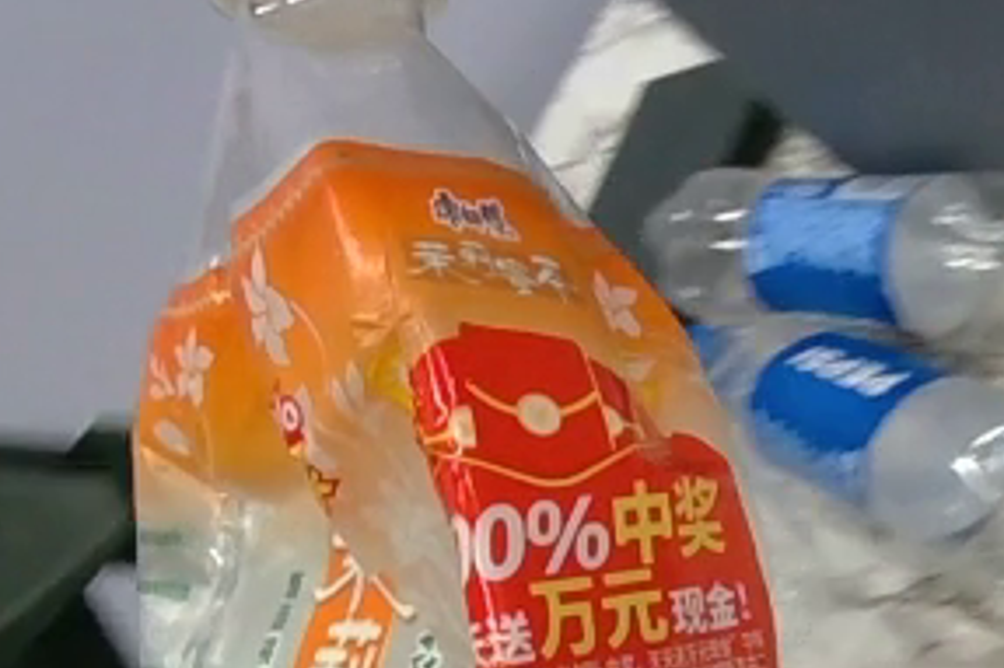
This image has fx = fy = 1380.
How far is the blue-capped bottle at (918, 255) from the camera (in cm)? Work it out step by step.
Actual span ≈ 5.4 cm
Endpoints: (917, 336), (919, 179)
Span in the image = √((919 − 917)² + (336 − 179)²) = 157 px
Depth = focal length × actual span / span in the image = 1380 × 5.4 / 157 = 47.5 cm
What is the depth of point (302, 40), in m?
0.170
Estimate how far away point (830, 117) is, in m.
0.509
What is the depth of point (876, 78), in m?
0.473
